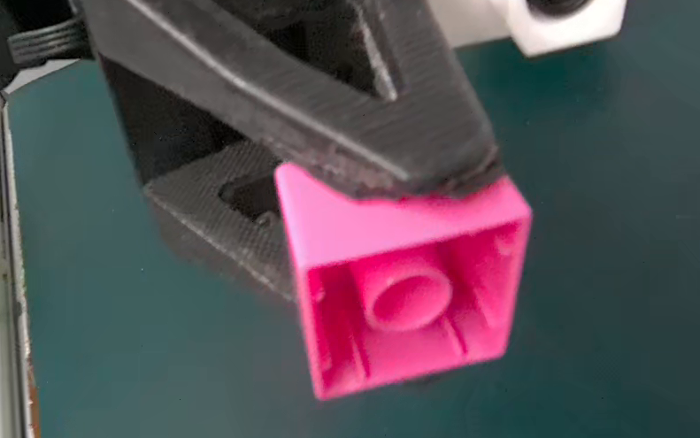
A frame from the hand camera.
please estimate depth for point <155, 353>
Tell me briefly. From the viewpoint of this photo, point <155, 353> is 355 millimeters away.
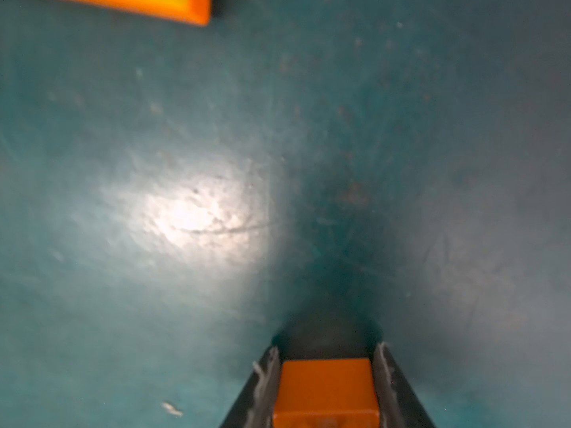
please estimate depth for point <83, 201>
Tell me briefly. From the viewpoint of this photo, point <83, 201> is 93 millimeters away.
